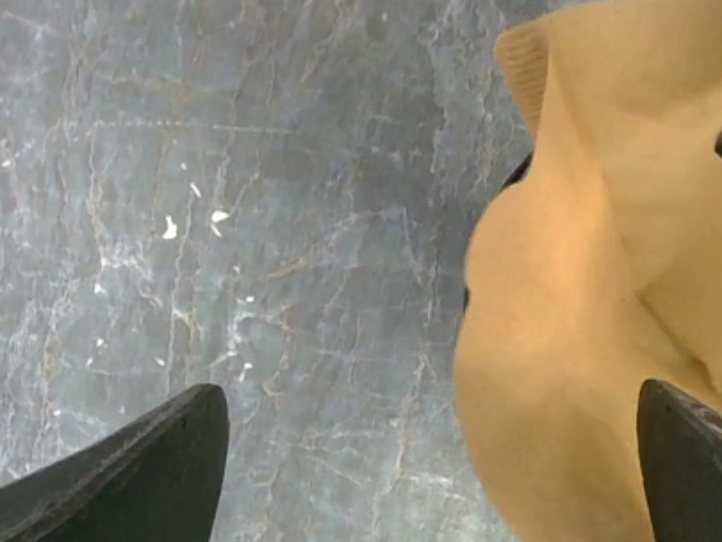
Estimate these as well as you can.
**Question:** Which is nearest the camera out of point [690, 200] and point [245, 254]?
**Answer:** point [690, 200]

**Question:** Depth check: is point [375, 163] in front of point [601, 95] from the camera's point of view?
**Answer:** nope

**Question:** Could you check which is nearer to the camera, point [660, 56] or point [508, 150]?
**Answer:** point [660, 56]

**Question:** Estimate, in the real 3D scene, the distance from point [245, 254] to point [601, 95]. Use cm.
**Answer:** 25.4

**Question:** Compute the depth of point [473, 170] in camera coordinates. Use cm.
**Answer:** 35.5

